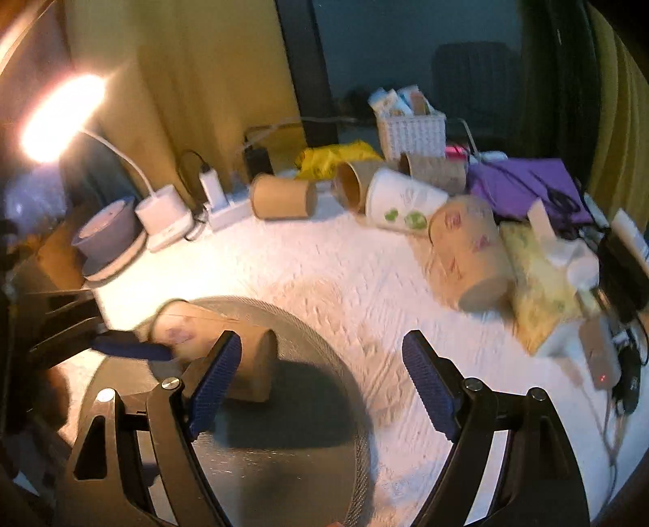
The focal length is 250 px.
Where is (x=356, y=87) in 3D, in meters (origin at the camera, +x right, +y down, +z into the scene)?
(0.074, -0.371, 0.420)

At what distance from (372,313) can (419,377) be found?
0.117 metres

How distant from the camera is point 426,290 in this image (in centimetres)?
21.5

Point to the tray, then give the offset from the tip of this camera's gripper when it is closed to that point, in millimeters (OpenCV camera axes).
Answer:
(284, 466), offset (-25, 95, -6)

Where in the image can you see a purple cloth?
(523, 183)

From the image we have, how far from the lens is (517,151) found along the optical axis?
0.634m

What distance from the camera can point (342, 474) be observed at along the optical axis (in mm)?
115

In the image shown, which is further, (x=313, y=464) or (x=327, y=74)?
(x=327, y=74)

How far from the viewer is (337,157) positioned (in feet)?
1.147

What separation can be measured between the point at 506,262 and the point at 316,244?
0.684 ft

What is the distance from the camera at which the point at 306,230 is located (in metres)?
0.327

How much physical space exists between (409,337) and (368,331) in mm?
94

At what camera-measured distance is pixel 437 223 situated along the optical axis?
0.202 meters

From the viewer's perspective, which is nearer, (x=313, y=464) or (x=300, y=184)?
(x=313, y=464)

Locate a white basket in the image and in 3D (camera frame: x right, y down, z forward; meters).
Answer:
[412,134], at (0.130, -0.188, 0.305)

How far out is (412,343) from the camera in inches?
4.00

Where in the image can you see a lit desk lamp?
(61,118)

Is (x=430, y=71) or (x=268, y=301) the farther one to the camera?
(x=430, y=71)

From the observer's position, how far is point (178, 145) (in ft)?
1.145

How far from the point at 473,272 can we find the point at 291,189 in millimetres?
242

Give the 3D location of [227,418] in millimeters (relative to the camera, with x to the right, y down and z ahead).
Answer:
(-71, 115, 154)
